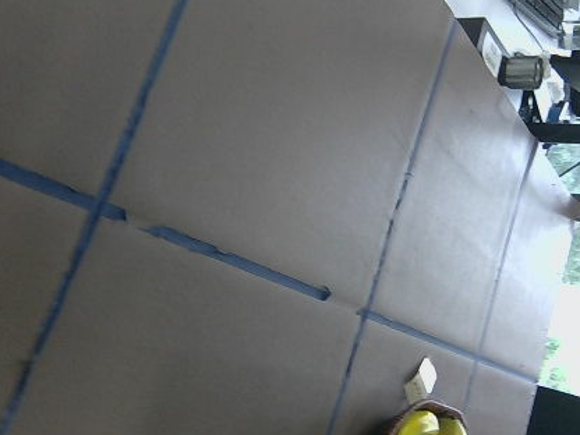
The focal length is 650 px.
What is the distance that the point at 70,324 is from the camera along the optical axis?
0.448 meters

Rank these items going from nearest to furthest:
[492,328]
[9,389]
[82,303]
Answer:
[9,389] → [82,303] → [492,328]

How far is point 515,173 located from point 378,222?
44.8 centimetres

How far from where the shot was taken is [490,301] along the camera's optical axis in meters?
1.075

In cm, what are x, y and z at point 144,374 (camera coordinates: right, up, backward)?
(-10.9, -11.8, -50.5)

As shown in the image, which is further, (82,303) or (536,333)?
(536,333)

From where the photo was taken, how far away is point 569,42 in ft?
4.760

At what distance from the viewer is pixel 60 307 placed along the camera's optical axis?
1.444 feet

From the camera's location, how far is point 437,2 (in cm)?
77.9

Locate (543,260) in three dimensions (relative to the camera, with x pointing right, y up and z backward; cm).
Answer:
(51.0, -8.6, -128.2)

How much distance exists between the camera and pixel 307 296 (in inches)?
25.87

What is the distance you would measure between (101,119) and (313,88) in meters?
0.235

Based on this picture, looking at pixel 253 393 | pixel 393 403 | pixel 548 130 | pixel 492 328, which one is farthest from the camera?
pixel 548 130

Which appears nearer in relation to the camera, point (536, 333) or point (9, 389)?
point (9, 389)

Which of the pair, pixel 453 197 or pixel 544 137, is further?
pixel 544 137

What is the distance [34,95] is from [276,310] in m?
0.308

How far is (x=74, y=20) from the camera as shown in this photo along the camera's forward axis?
41.4cm

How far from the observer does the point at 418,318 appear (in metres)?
0.869

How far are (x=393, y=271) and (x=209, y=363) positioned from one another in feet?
1.013

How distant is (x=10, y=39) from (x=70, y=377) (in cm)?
22.3

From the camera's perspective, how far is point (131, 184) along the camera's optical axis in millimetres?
468

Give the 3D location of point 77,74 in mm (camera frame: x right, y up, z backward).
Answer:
(-135, 92, -421)

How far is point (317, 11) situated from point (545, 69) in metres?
0.637
